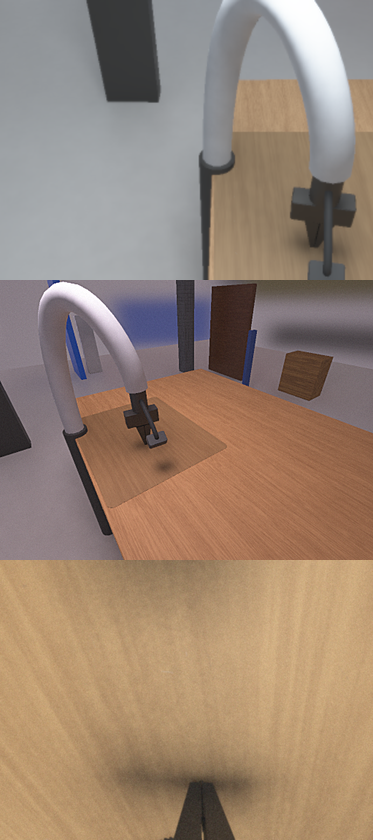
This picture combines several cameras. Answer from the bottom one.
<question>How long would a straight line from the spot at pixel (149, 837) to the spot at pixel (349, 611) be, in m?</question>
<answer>0.216 m.</answer>
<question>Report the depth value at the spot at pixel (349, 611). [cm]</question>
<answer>8.1 cm.</answer>
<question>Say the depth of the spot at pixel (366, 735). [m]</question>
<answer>0.112 m.</answer>
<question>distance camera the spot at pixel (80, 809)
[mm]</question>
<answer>163 mm.</answer>
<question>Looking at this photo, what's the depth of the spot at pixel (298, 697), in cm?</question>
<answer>10.2 cm.</answer>
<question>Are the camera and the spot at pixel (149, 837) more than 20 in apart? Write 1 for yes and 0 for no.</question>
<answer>0</answer>
